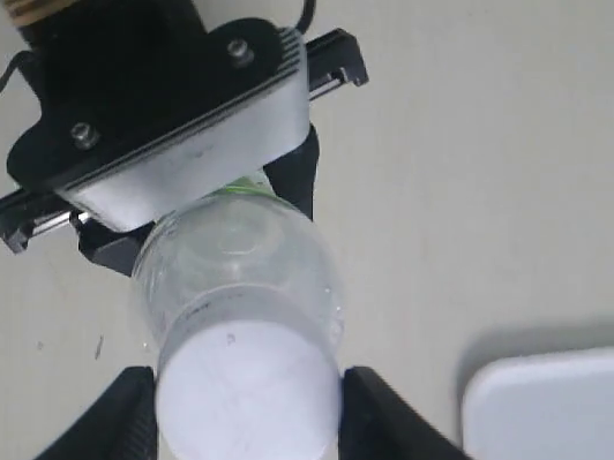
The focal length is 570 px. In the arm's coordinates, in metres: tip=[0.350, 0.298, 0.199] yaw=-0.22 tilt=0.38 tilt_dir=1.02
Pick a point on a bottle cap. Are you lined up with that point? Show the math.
Bottle cap: pixel (242, 425)
Where the gripper would land: (191, 311)
Offset right in the picture ≈ -0.005 m, after correcting for the viewing angle (in raw pixels, the point is right of the landing spot)
Offset up in the picture ≈ 0.005 m, after correcting for the viewing angle (in raw pixels, the point is below the landing spot)
Picture right, in the arm's axes = (cos(yaw), sin(yaw)) = (cos(-0.22), sin(-0.22)) = (0.976, -0.218)
Picture up, in the arm's axes = (-sin(yaw), cos(yaw)) = (0.218, 0.976)
Move = offset right × picture right + offset up × picture up = -0.005 × (0.976, -0.218) + 0.005 × (0.218, 0.976) = (-0.004, 0.006) m
New position = tip + move = (0.350, 0.298) + (-0.004, 0.006) = (0.346, 0.304) m
Length of the move = √((-0.004)² + 0.006²) = 0.007 m
Lined up (within 0.02 m)? 0.007 < 0.02, so yes
